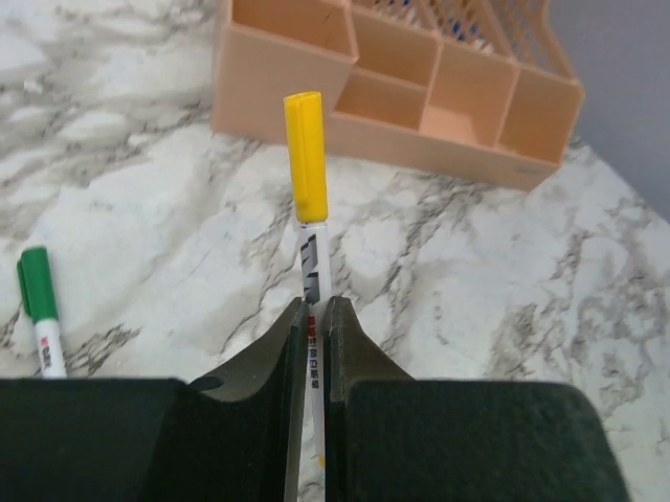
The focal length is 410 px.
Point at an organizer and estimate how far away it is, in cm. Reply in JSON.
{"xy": [456, 88], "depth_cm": 38.2}
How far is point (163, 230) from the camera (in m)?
0.26
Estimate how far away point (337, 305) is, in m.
0.13
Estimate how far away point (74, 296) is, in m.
0.22
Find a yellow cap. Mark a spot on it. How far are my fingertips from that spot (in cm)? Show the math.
Where the fingertips would meet: at (318, 307), depth ≈ 14.9 cm
Yellow cap: at (300, 107), depth ≈ 12.5 cm
Forward = object depth - fingertip depth = 12.5 - 14.9 = -2.4 cm
Right of the fingertips ≈ -0.4 cm
Down from the fingertips ≈ -6.4 cm
Straight-line distance = sqrt(forward^2 + right^2 + down^2) = sqrt((-2.4)^2 + (-0.4)^2 + (-6.4)^2) = 6.8 cm
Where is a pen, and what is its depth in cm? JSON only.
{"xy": [34, 269], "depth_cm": 20.9}
